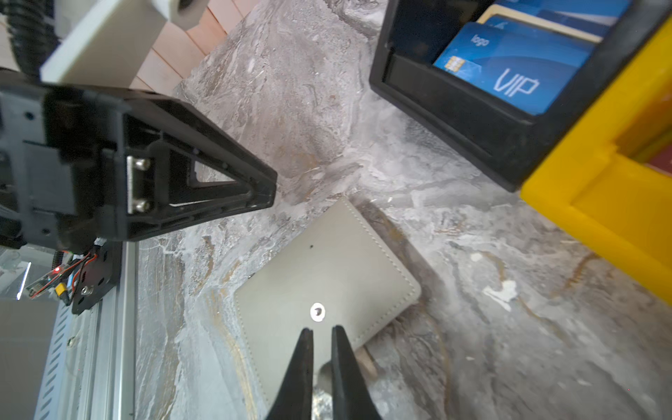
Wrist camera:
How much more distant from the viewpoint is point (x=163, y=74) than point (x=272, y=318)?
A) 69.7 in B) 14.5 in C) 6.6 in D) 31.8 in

B

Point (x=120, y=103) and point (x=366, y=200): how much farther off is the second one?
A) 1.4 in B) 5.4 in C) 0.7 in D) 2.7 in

D

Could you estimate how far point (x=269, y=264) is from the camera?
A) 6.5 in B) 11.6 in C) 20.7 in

A

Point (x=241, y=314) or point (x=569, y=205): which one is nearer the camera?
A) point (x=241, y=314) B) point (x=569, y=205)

B

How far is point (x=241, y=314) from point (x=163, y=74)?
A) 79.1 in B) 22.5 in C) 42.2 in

B

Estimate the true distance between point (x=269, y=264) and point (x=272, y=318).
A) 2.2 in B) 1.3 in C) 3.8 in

B

